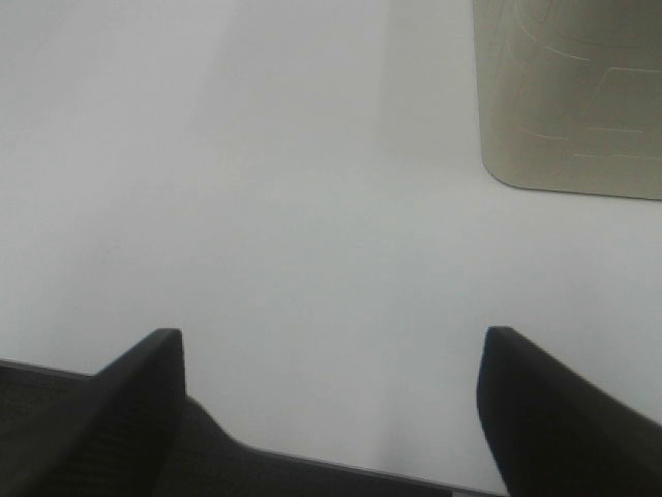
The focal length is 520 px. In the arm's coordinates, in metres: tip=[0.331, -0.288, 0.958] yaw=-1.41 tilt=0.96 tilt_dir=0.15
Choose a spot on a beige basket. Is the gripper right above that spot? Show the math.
Beige basket: pixel (569, 93)
Spot straight below the gripper: (313, 494)
Gap right in the image ~ 0.147 m
Gap up in the image ~ 0.198 m
Image right, in the arm's axes = (cos(yaw), sin(yaw)) = (cos(-1.41), sin(-1.41)) = (0.160, -0.987)
Image up, in the arm's axes = (-sin(yaw), cos(yaw)) = (0.987, 0.160)
Move = gap right * image right + gap up * image up = 0.147 * (0.160, -0.987) + 0.198 * (0.987, 0.160) = (0.219, -0.113) m
New position = tip + move = (0.331, -0.288) + (0.219, -0.113) = (0.550, -0.401) m
Distance to move = sqrt(0.219**2 + (-0.113)**2) = 0.246 m
Lined up (within 0.02 m)? 0.246 >= 0.02, so no
